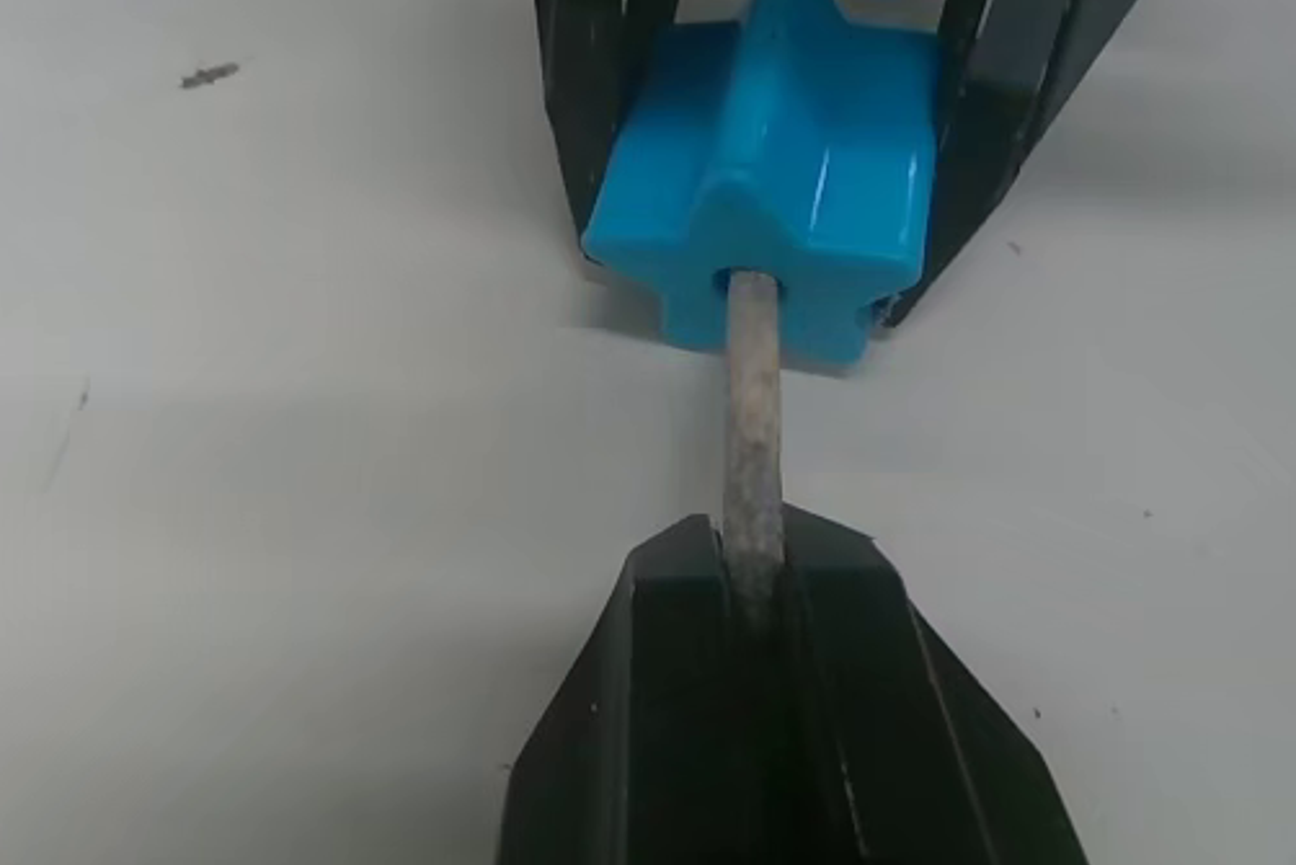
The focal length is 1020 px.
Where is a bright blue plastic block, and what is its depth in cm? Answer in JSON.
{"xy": [778, 140], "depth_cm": 9.4}
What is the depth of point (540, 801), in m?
0.064
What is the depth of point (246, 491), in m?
0.112
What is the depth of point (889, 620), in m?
0.072
